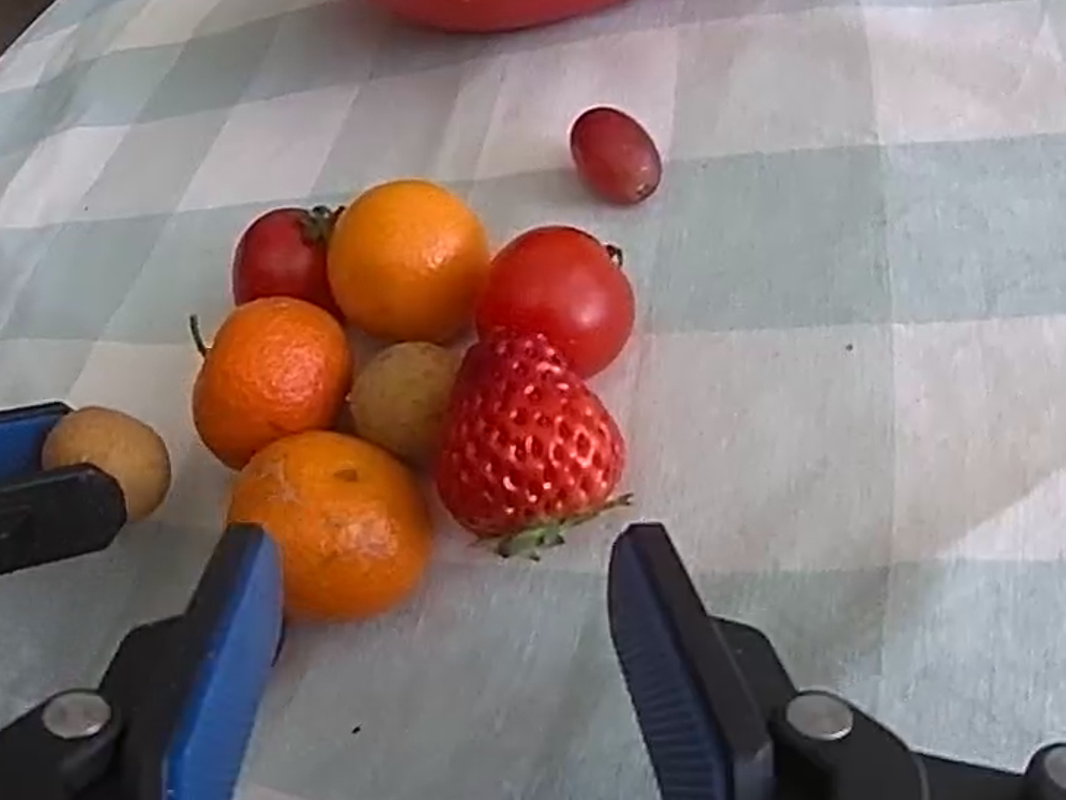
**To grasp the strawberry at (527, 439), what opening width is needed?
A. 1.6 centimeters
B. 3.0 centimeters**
B

